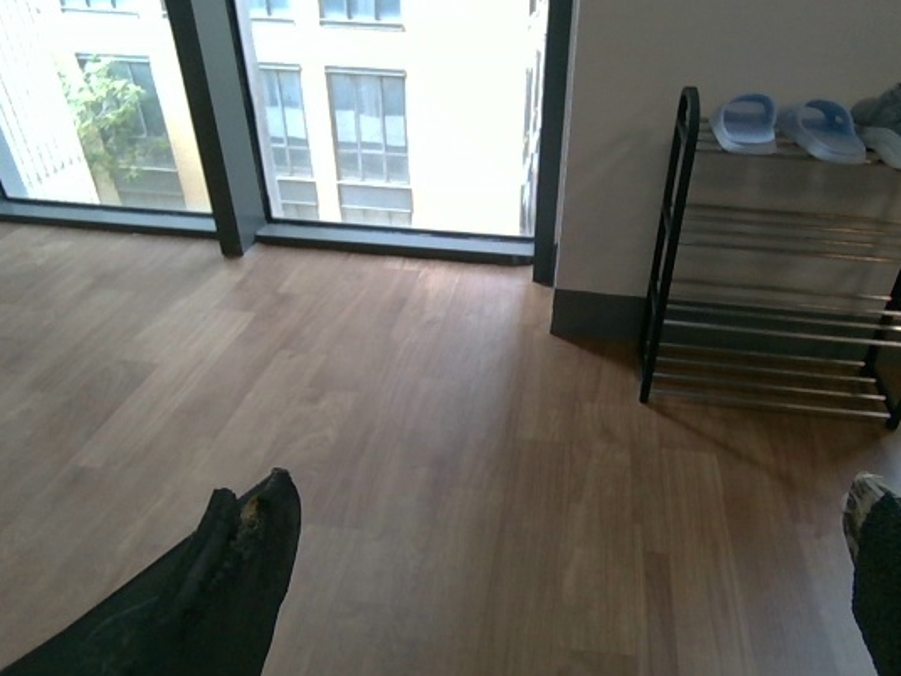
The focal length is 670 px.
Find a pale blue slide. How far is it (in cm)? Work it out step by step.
Location: (743, 123)
Opposite edges: (710, 123), (774, 123)
Size in the image = 774 - 710 = 64 px
Physical size: about 9.9 cm
Depth = focal length * physical size / size in the image = 670 * 9.9 / 64 = 103.6 cm
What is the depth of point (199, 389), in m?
1.270
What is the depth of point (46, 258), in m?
1.755
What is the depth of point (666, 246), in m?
1.188
